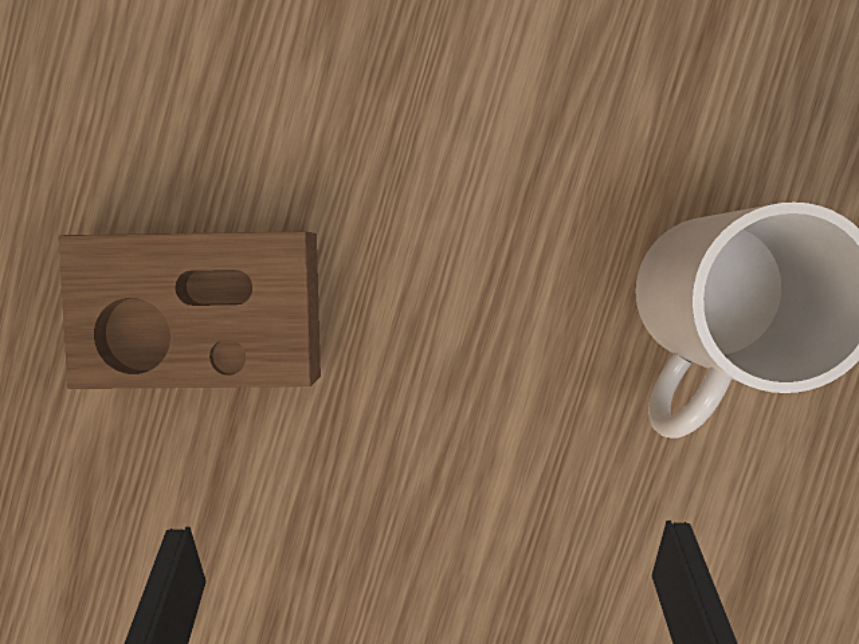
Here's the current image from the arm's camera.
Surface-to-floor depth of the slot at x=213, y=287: 1.5 centimeters
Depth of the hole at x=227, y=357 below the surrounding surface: 0.5 centimeters
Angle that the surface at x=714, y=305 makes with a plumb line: 90 degrees
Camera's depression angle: 85 degrees
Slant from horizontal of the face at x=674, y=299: 90 degrees
